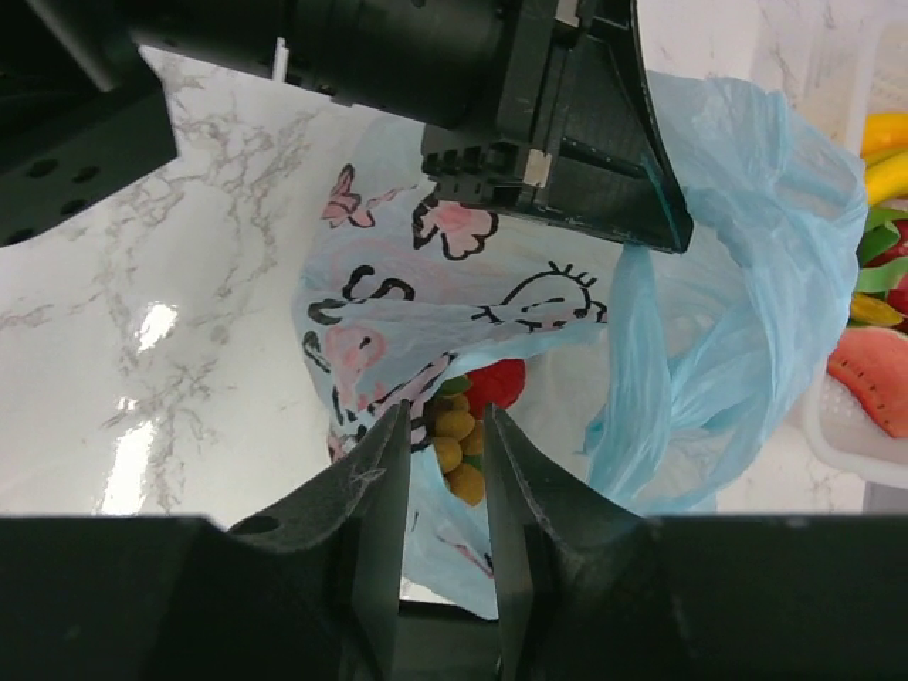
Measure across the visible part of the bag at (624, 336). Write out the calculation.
Real size: about 23.6 cm
Edge pixels: (315, 388), (849, 299)
Size in the image = sqrt((849 - 315)^2 + (388 - 299)^2) = 541 px
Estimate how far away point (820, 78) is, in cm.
51.9
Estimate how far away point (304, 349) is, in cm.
29.4
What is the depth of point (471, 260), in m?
0.268
